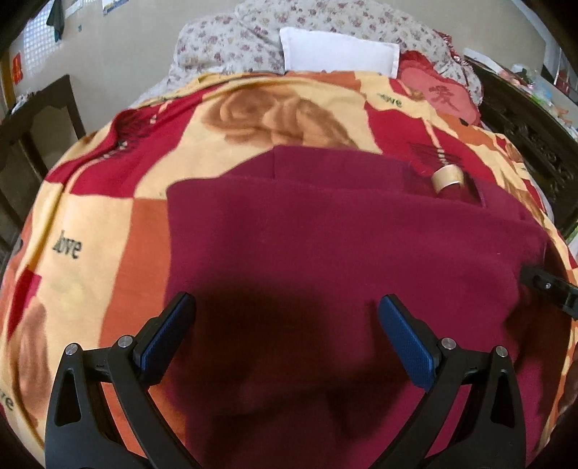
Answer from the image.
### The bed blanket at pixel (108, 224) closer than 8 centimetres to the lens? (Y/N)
N

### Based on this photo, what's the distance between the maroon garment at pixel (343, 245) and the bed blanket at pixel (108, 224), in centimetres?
19.0 centimetres

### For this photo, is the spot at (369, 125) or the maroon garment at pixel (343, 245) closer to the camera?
the maroon garment at pixel (343, 245)

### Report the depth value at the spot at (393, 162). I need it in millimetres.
163 millimetres

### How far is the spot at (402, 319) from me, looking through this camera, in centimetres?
8.4 centimetres

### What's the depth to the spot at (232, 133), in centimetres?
21.6 centimetres

